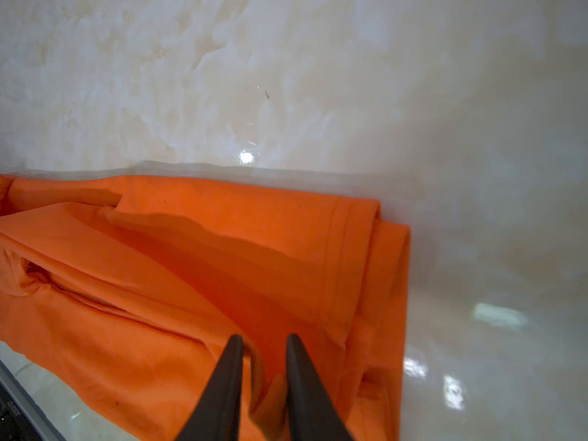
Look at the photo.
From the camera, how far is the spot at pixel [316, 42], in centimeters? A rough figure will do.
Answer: 13 cm
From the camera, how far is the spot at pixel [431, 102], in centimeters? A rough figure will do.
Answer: 11 cm
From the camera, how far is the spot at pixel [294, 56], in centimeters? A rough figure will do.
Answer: 13 cm
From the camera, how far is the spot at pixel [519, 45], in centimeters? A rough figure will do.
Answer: 10 cm
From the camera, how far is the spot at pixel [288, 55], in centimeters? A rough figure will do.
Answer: 13 cm
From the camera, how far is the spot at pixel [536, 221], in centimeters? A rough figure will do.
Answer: 10 cm
